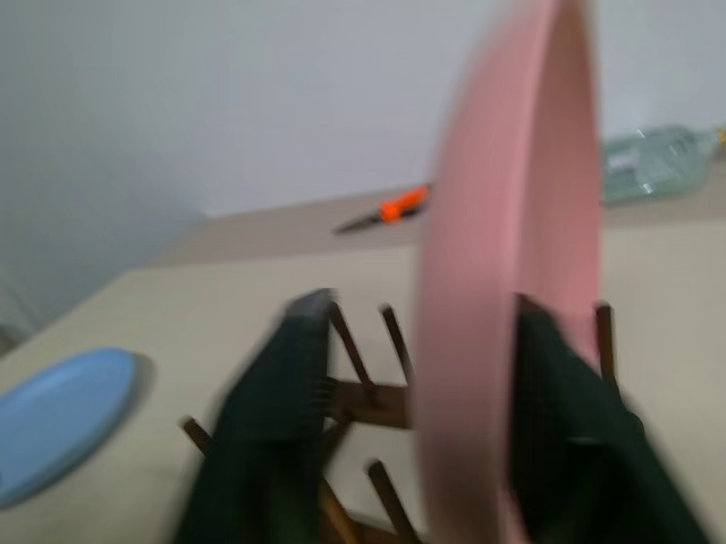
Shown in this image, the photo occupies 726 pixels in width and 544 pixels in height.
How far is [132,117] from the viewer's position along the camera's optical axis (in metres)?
0.850

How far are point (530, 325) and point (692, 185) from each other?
1.507 ft

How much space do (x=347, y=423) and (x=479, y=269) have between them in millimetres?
260

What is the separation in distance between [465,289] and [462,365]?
12 millimetres

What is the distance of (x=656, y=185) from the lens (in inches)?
17.17

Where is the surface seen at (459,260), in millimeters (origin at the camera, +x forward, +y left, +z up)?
(70, -16, 2)

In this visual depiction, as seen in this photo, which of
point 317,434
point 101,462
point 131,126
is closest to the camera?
point 317,434

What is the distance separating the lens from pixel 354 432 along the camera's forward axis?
30.7cm

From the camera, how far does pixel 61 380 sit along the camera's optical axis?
19.55 inches

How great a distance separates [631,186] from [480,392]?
477mm

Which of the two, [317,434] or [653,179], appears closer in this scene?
[317,434]

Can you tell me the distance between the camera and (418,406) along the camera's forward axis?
0.236ft

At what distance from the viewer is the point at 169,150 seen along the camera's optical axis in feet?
2.839

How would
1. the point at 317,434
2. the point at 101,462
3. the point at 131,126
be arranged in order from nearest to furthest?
the point at 317,434
the point at 101,462
the point at 131,126

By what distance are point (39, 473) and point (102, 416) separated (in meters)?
0.063

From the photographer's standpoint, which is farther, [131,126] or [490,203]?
[131,126]

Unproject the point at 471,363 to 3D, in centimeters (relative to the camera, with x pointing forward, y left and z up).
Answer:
(6.7, -1.7, -1.4)

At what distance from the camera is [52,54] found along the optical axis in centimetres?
82.6

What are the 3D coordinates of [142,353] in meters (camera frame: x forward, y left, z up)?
(0.515, 0.249, -0.094)

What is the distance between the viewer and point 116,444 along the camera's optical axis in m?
0.385

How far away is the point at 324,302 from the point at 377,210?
0.576 metres

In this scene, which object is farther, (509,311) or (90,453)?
(90,453)

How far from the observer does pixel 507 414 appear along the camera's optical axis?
0.069 meters
